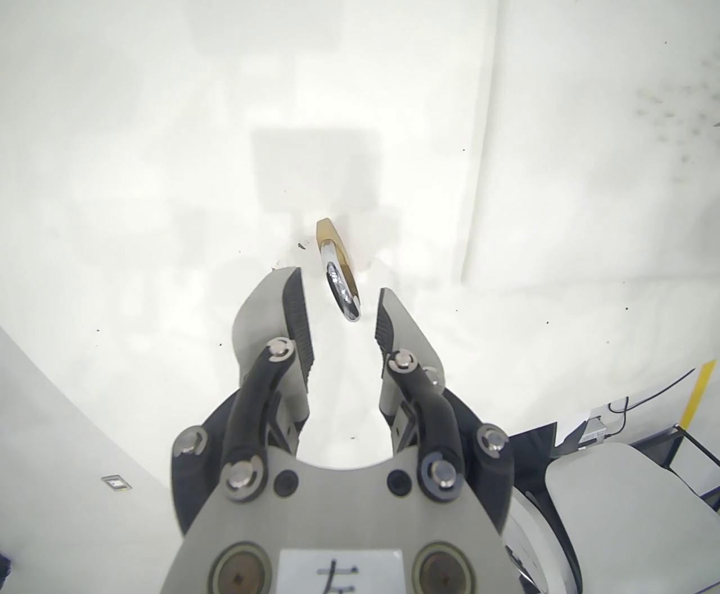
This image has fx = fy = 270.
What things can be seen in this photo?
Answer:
In view are a two-jawed gripper with a handwritten label, a padlock-like object with a shiny metal loop, a white surface, a pale chair-like seat, some dark cables and a yellow stripe.
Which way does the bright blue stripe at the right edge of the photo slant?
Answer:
The stripe at the right edge is yellow, not blue, and it slants so that its top leans to the right.
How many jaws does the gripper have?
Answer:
The gripper has two jaws.
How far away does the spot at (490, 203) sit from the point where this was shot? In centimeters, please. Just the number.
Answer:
15.6
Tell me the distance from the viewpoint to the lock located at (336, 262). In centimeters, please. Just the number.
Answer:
12.0
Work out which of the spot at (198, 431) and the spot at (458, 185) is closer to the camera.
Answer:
spot at (198, 431)
